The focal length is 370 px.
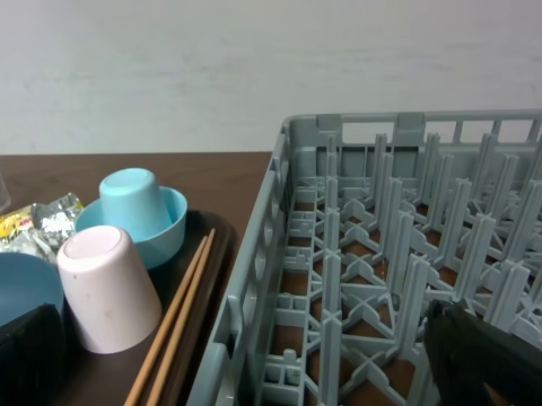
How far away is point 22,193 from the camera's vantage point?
1.750 ft

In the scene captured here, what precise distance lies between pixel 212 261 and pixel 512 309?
0.245 metres

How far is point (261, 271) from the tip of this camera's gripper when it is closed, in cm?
16.8

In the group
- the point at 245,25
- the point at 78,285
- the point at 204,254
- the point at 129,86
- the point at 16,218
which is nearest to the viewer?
the point at 78,285

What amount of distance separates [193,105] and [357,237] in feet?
1.171

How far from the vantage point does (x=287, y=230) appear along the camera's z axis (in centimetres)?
39.1

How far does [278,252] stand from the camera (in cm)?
33.4

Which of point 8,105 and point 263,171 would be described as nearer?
point 263,171

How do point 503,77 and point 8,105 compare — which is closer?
point 503,77

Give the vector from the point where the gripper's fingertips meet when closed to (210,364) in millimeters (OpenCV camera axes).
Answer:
(-18, 39, 69)

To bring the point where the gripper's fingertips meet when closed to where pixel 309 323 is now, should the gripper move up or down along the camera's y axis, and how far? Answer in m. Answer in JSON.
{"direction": "down", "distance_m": 0.059}

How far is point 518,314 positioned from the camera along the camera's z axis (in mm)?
302

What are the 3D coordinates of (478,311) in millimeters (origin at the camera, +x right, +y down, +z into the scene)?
(160, 85, 300)

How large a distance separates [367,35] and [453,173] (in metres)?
0.224

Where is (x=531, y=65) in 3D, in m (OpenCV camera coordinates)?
(0.349, -0.185, 0.525)

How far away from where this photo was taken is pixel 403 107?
565 millimetres

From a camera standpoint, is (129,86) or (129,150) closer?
(129,86)

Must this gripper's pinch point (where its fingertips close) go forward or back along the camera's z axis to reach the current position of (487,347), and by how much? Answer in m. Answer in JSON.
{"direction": "back", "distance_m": 0.018}

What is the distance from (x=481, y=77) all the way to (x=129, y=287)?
1.763ft

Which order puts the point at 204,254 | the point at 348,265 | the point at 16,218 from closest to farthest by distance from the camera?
the point at 348,265 < the point at 204,254 < the point at 16,218

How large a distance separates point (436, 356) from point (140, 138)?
622mm

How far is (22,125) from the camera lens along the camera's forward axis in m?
0.642

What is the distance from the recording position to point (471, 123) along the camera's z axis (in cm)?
47.3

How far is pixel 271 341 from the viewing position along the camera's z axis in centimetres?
28.2

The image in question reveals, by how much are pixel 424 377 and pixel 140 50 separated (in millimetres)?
561

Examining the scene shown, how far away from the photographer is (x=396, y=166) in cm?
46.6

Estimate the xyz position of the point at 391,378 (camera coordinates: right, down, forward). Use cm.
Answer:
(8.1, 12.0, 25.8)
